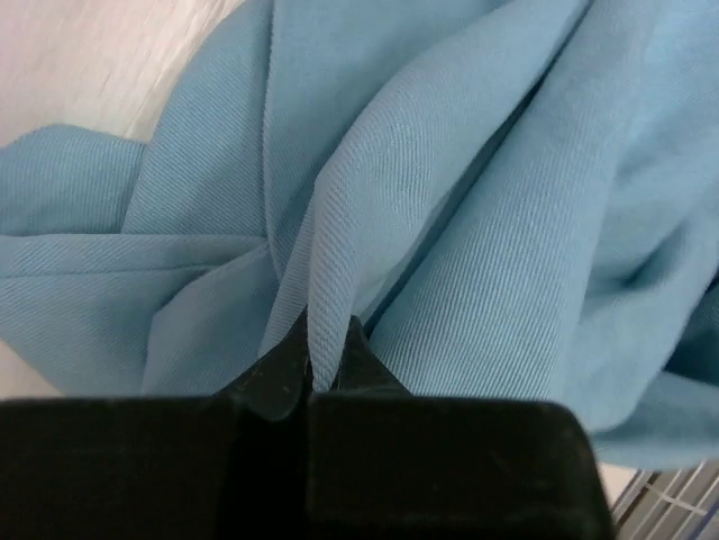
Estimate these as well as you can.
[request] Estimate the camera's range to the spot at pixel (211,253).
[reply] 17.2 centimetres
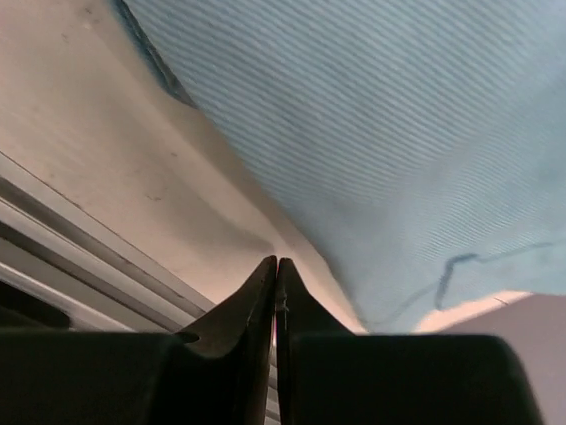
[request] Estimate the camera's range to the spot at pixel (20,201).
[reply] 12.5 centimetres
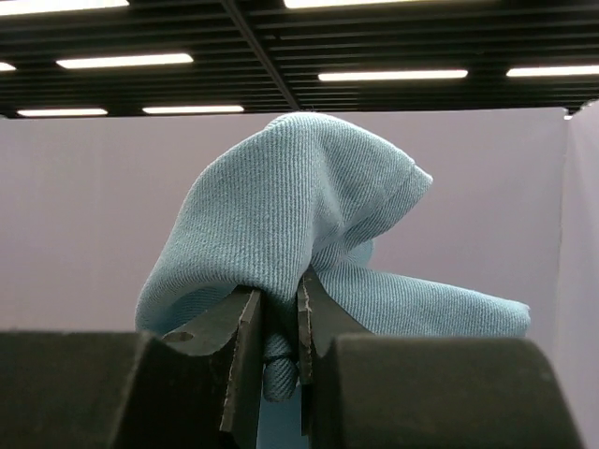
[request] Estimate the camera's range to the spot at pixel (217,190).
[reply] 11.7 centimetres
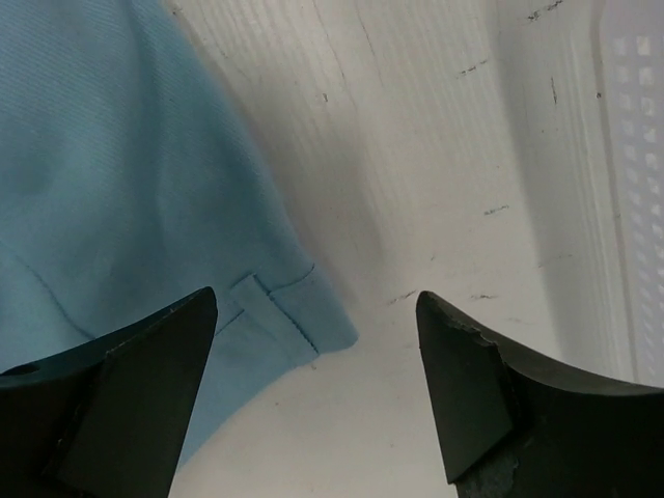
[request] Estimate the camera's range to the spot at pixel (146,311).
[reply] 17.1 centimetres
